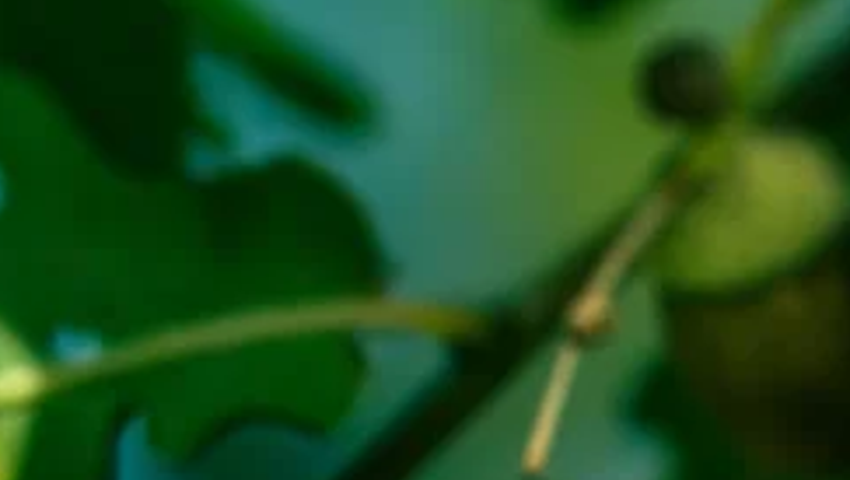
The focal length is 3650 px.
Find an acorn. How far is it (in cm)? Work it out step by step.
Position in the image: (781, 310)
Endpoints: (739, 134), (823, 478)
Apparent span = sqrt((823 - 739)^2 + (478 - 134)^2) = 354 px
True span: about 2.8 cm
Depth = focal length * true span / apparent span = 3650 * 2.8 / 354 = 28.9 cm
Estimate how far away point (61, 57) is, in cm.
28.6
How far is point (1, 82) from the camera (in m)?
0.28
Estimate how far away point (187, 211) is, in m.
0.28
